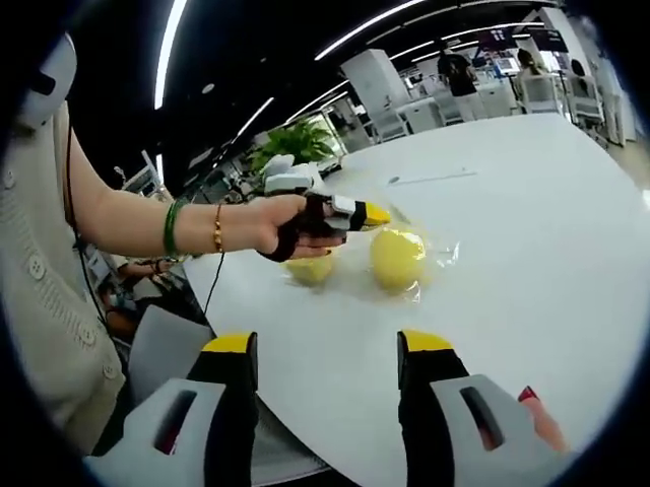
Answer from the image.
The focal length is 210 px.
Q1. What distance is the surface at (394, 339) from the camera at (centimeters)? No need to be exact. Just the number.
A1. 22

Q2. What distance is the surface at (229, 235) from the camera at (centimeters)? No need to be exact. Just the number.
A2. 23

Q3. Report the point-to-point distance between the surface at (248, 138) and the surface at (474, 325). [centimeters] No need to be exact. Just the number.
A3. 617

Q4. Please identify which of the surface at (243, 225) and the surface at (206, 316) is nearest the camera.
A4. surface at (243, 225)

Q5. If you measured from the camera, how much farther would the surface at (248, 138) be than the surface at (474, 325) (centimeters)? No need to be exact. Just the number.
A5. 494

